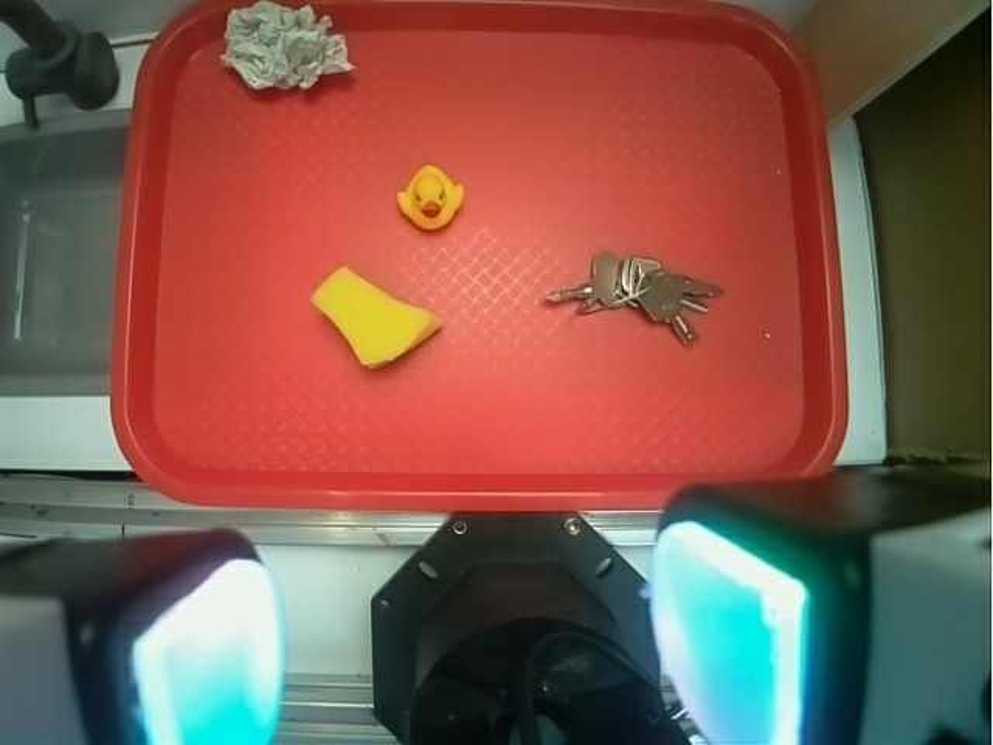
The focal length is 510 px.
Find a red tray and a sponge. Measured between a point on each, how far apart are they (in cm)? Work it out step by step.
Red tray: pixel (481, 466), depth ≈ 28.1 cm
Sponge: pixel (374, 317), depth ≈ 26.1 cm
Gap across the image ≈ 9.6 cm
Depth gap = 28.1 - 26.1 = 2.0 cm
Straight-line distance = sqrt(gap across the image^2 + depth gap^2) = sqrt(9.6^2 + 2.0^2) = 9.8 cm
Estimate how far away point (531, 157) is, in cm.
29.2
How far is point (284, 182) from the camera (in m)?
0.29
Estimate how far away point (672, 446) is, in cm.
28.4
